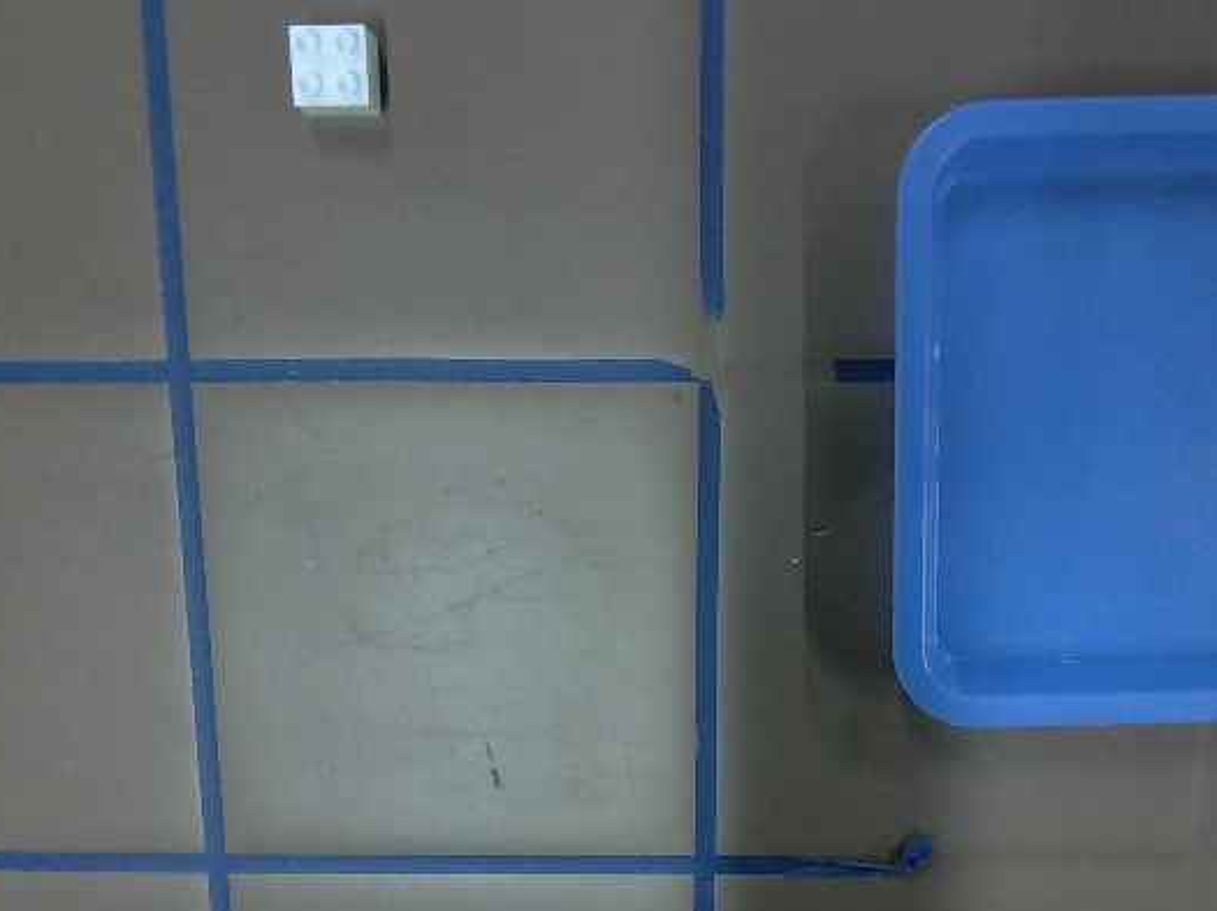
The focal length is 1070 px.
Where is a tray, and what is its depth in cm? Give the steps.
Position in the image: (1153, 480)
Endpoints: (1154, 98), (1154, 719)
Size in pixels = 719 - 98 = 621 px
Actual size ≈ 26.5 cm
Distance from the camera = focal length × actual size / size in pixels = 1070 × 26.5 / 621 = 45.7 cm
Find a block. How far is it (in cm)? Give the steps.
Position in the image: (334, 56)
Endpoints: (293, 72), (379, 68)
Size in pixels = √((379 - 293)² + (72 - 68)²) = 86 px
Actual size ≈ 3.5 cm
Distance from the camera = focal length × actual size / size in pixels = 1070 × 3.5 / 86 = 43.5 cm
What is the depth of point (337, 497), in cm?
49.9
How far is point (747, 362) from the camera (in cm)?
48.7
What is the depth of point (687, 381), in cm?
48.9
